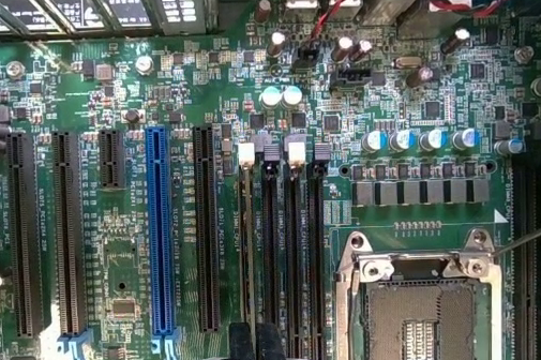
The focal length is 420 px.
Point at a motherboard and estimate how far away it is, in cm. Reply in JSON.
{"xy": [125, 105], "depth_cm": 19.1}
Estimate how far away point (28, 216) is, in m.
0.187
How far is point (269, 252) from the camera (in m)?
0.191
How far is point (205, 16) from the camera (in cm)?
17.5
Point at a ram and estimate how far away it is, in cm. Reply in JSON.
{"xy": [248, 246], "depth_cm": 18.8}
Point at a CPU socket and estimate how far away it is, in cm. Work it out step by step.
Pixel: (419, 332)
Edges: (334, 326), (503, 322)
Apparent span = √((503 − 334)² + (326 − 322)²) = 169 px
True span ≈ 7.9 cm
Depth = focal length × true span ÷ apparent span = 420 × 7.9 ÷ 169 = 19.6 cm
